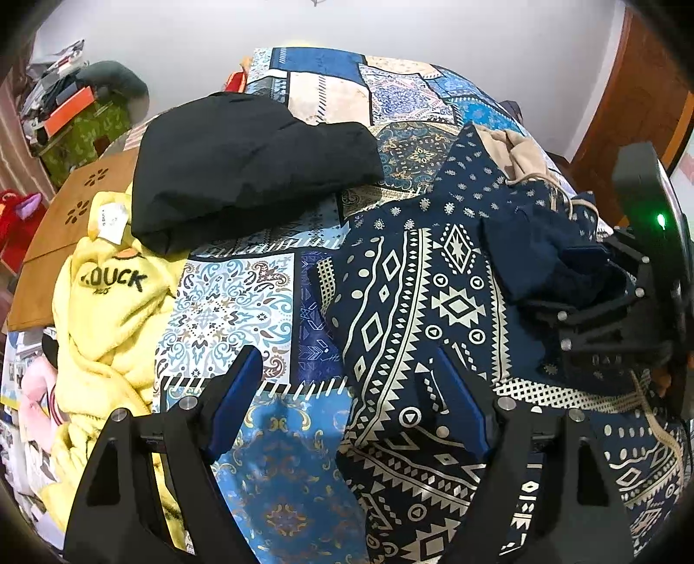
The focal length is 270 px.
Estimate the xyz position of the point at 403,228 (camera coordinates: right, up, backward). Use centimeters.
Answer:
(5.0, 4.6, -22.8)

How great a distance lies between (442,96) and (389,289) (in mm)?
540

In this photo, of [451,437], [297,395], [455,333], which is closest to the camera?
[451,437]

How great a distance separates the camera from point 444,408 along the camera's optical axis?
0.129m

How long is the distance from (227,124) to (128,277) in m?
0.199

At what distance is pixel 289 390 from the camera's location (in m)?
0.182

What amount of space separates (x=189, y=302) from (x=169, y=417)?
0.184 meters

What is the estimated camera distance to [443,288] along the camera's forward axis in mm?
183

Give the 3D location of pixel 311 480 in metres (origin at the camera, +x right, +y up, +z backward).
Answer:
(-0.024, -0.139, -0.145)

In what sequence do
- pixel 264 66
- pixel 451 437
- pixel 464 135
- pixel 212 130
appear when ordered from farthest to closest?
1. pixel 264 66
2. pixel 464 135
3. pixel 212 130
4. pixel 451 437

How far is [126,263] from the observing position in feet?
0.639

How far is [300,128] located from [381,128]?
0.146 meters

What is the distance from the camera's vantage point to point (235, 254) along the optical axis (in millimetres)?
265

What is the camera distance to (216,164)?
0.687 ft

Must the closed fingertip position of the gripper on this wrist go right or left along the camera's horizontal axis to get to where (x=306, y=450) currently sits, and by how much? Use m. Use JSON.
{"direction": "left", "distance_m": 0.029}

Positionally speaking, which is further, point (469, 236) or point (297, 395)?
point (469, 236)

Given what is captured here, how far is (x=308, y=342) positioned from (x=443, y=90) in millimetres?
627

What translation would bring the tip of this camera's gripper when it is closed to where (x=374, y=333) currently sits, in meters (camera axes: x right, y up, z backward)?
(0.018, 0.001, -0.036)

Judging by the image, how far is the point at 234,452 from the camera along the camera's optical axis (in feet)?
0.484

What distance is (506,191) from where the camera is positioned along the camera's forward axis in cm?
24.6

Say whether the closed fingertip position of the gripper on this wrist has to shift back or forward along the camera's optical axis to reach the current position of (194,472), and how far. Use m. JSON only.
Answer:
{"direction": "back", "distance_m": 0.086}

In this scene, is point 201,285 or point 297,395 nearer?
point 297,395

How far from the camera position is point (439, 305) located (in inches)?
6.90

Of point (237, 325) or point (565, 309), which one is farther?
point (237, 325)

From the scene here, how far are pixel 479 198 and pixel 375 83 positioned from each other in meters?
0.443

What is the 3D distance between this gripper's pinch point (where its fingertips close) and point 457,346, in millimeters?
74

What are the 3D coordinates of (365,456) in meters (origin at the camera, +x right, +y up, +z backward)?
(0.011, -0.104, -0.132)
